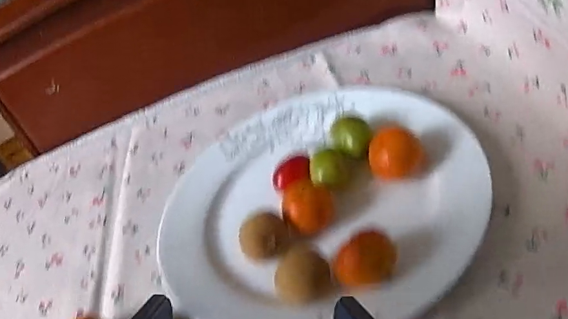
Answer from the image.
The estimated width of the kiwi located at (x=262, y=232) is 2.8 cm.
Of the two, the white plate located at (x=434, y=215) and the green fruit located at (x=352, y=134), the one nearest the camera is the white plate.
